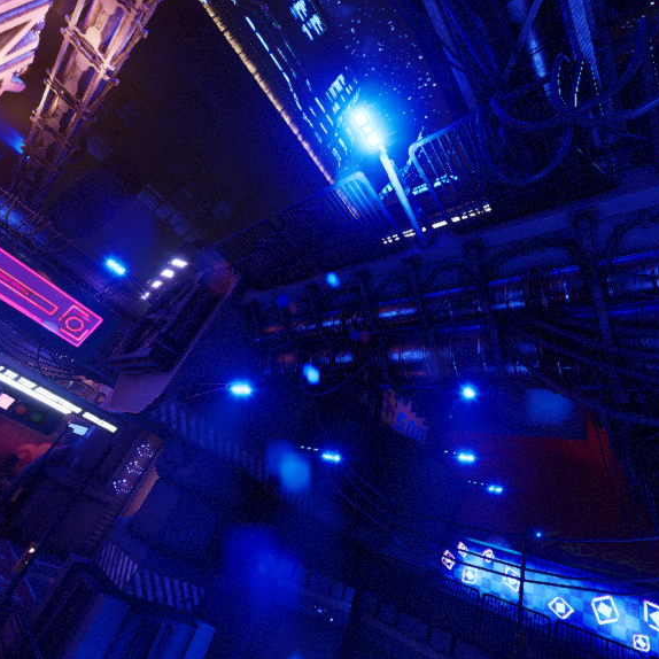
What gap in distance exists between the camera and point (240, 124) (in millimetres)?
76895

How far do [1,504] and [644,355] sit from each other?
118ft

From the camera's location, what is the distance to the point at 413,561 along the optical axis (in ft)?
69.0

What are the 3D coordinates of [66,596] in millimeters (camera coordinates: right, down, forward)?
(-8294, 8380, 11646)

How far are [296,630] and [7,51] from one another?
95.8ft

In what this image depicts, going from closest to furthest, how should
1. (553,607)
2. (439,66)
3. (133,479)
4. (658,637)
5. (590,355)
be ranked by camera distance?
(590,355), (439,66), (658,637), (553,607), (133,479)

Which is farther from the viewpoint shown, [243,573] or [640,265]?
[243,573]

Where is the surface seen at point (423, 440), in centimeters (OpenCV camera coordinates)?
(683, 807, 2721)

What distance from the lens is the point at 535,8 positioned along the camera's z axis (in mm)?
5889

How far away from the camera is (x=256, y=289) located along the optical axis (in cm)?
1316

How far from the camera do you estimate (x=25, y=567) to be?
12888mm

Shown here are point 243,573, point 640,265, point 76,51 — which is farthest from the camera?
point 76,51

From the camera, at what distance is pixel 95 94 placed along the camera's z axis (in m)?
23.7

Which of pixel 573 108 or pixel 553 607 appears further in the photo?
pixel 553 607

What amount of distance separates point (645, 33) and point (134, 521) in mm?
17513

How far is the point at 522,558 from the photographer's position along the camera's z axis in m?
15.7

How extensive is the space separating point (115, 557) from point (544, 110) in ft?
56.2

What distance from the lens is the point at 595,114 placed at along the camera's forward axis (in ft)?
18.3

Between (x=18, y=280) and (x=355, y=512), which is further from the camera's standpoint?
(x=18, y=280)

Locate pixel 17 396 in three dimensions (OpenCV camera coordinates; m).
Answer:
(-11.21, 2.40, 13.09)

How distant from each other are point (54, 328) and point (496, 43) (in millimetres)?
30496

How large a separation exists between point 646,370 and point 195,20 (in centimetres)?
9256

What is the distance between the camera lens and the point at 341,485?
723 inches
